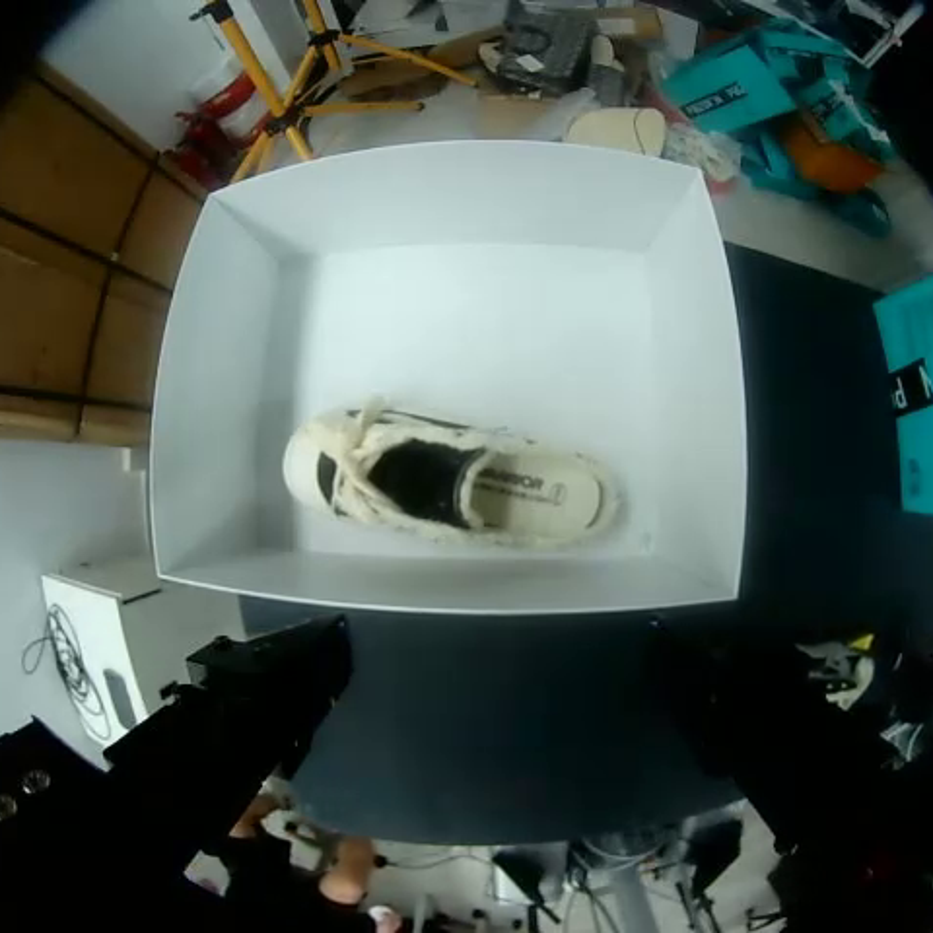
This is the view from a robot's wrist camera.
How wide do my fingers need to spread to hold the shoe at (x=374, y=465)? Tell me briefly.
Just about 76 mm.
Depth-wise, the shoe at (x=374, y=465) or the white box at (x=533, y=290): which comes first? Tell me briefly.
The shoe is closer.
